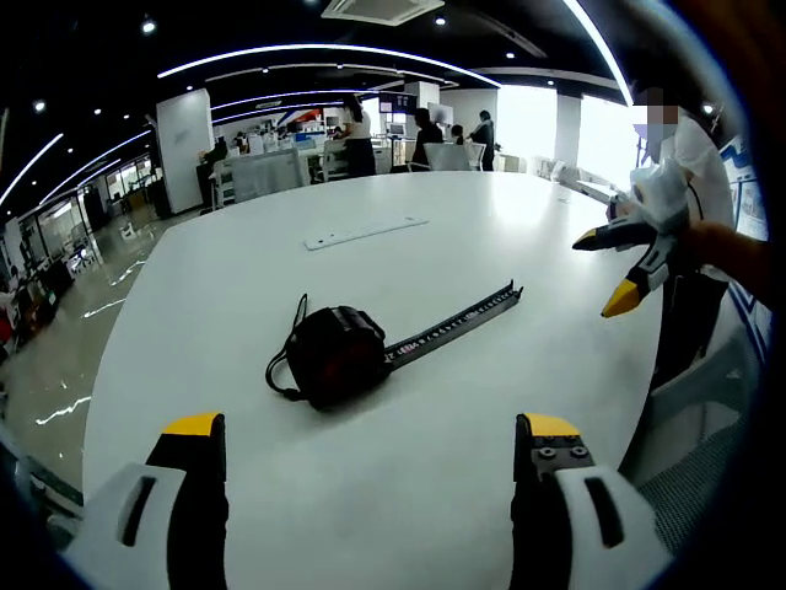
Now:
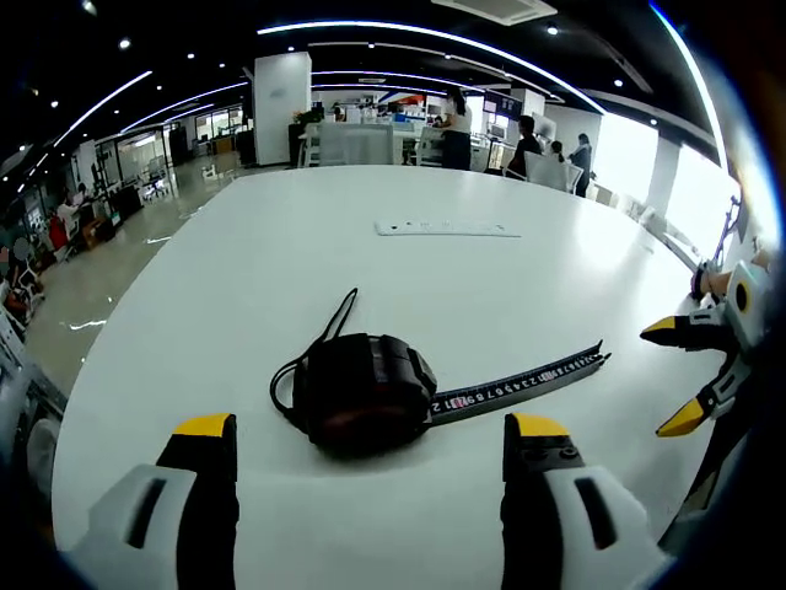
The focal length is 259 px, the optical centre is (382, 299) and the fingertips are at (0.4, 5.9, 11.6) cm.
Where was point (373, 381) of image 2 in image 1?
[342, 331]
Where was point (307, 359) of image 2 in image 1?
[294, 336]
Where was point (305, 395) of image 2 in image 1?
[299, 360]
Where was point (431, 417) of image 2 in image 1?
[389, 360]
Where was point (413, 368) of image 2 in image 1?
[365, 320]
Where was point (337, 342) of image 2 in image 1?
[311, 318]
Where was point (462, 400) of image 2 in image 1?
[409, 346]
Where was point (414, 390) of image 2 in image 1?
[369, 332]
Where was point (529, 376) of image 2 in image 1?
[456, 319]
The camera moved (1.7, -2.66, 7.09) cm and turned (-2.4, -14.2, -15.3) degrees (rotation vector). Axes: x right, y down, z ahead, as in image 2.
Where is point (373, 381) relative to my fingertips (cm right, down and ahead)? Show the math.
In image 1: (342, 331)
Lens distortion: small
With the camera's turn undone = (342, 331) rotated by (2.4, 14.2, 15.3) degrees = (400, 317)
Shift in y = 317 - 381 = -64 px
Pixels from centre = 317 - 299 = 18 px
Depth = (focal length * move down - pixels from centre * move ahead) / shift = (259 * (-2.66) - 18 * 7.09) / (-64) = (-688.94 - 127.62) / (-64) = -816.56 / (-64) = 12.8 cm
Right of the camera: about -0.5 cm
Down from the camera: about 4.2 cm
Offset = (right, down, depth) - fingertips = (-0.5, 4.2, 12.8) - (0.4, 5.9, 11.6) = (-0.9, -1.7, 1.2) cm
Between the fingers? maybe
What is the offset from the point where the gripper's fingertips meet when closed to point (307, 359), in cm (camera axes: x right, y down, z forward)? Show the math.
In image 1: (294, 336)
Lens distortion: small
With the camera's turn undone = (294, 336) rotated by (2.4, 14.2, 15.3) degrees = (356, 309)
Shift in y = 309 - 359 = -50 px
Pixels from centre = 309 - 299 = 10 px
Depth = (focal length * move down - pixels from centre * move ahead) / shift = (259 * (-2.66) - 10 * 7.09) / (-50) = (-688.94 - 70.9) / (-50) = -759.84 / (-50) = 15.2 cm
Right of the camera: about -4.6 cm
Down from the camera: about 3.7 cm
Offset = (right, down, depth) - fingertips = (-4.6, 3.7, 15.2) - (0.4, 5.9, 11.6) = (-5.0, -2.2, 3.6) cm
Between the fingers? no
